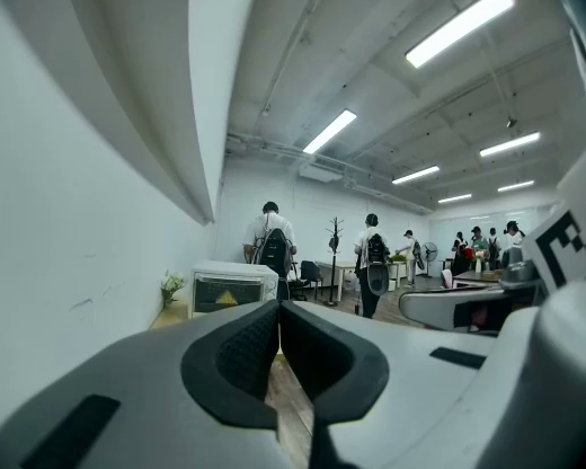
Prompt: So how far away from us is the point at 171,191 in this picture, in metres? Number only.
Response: 0.74

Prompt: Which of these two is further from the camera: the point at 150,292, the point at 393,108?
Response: point at 393,108

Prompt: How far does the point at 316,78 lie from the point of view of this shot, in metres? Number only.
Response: 1.76

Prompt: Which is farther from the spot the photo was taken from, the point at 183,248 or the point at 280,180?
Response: point at 280,180

